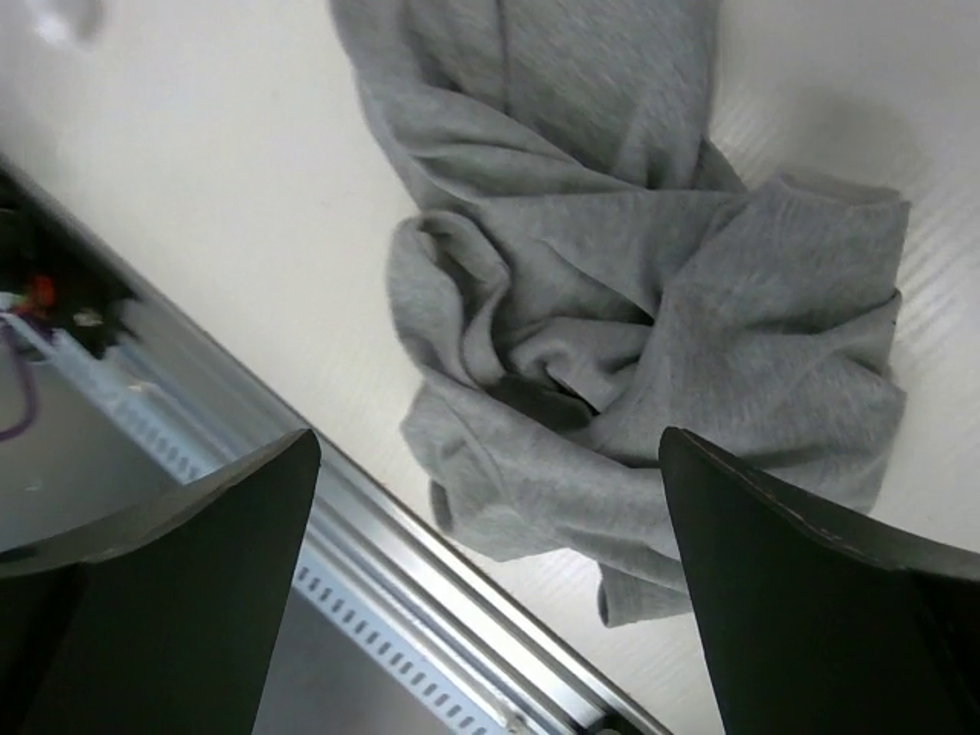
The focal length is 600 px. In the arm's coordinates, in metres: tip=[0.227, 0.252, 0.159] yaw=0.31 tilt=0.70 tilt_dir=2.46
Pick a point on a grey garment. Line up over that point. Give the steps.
Grey garment: pixel (593, 290)
Where the gripper would land: (594, 350)
Error right in the image ≈ -0.006 m
Error up in the image ≈ 0.021 m
Image right, in the arm's axes = (cos(yaw), sin(yaw)) = (cos(0.31), sin(0.31)) = (0.952, 0.305)
Image up, in the arm's axes = (-sin(yaw), cos(yaw)) = (-0.305, 0.952)
Move = error right × image right + error up × image up = -0.006 × (0.952, 0.305) + 0.021 × (-0.305, 0.952) = (-0.012, 0.018) m
New position = tip + move = (0.227, 0.252) + (-0.012, 0.018) = (0.215, 0.270) m
Length of the move = √((-0.012)² + 0.018²) = 0.022 m
Lined up before moving (within 0.02 m)? 0.022 ≥ 0.02, so no
